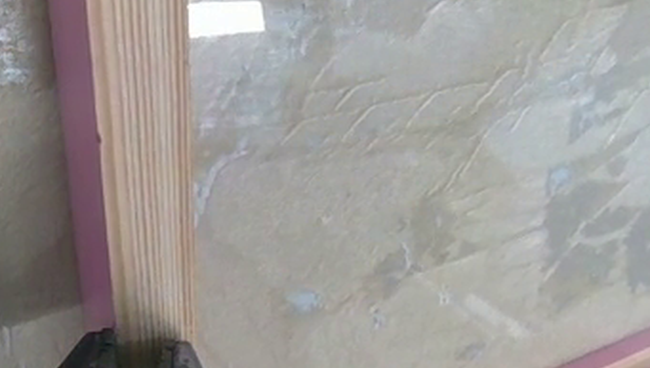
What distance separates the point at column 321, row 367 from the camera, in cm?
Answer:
roughly 20.3 centimeters
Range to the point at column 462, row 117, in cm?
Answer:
roughly 19.0 centimeters
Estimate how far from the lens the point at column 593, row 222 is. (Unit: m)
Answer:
roughly 0.239 meters
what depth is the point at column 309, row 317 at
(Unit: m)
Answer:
roughly 0.193 meters
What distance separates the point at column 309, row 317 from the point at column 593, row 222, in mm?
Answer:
roughly 91 millimeters
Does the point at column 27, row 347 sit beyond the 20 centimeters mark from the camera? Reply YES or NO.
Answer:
NO
